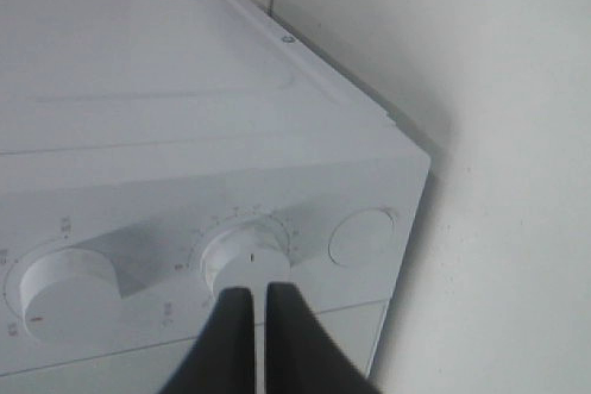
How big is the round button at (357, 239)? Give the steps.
True size ≈ 3.4 cm
Edge pixels: (333, 261), (387, 214)
Apparent size = √((387 − 333)² + (261 − 214)²) = 72 px
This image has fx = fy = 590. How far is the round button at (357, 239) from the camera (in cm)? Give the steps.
Depth = focal length × true size ÷ apparent size = 590 × 3.4 ÷ 72 = 27.9 cm
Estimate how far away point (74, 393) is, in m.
0.266
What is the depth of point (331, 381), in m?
0.083
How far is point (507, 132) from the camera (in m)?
0.249
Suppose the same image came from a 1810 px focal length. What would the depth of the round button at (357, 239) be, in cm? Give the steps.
Depth = focal length × true size ÷ apparent size = 1810 × 3.4 ÷ 72 = 85.5 cm
